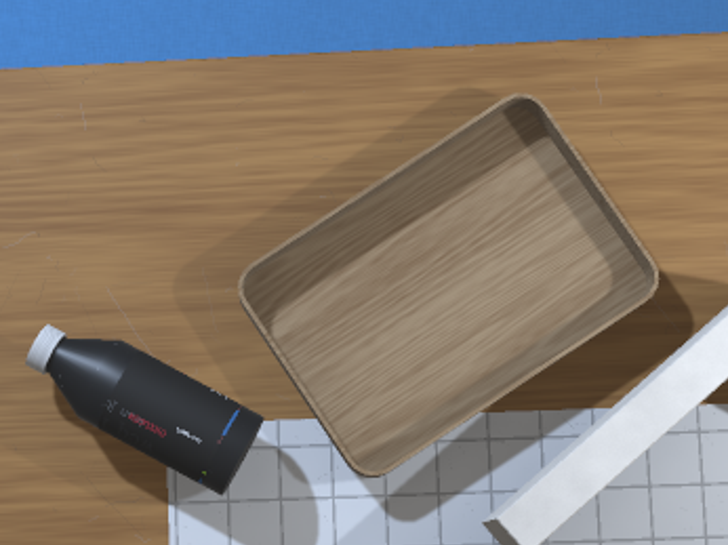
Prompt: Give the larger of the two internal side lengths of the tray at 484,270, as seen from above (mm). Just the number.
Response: 231

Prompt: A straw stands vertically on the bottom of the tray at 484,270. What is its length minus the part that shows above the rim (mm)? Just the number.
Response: 25

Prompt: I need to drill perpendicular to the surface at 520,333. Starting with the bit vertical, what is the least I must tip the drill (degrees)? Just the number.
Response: 0

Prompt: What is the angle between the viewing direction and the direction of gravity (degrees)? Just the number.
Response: 10

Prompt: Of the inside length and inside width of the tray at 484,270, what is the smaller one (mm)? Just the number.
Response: 156

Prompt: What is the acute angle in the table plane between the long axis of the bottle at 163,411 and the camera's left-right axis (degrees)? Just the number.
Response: 28

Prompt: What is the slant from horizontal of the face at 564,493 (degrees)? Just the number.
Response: 0

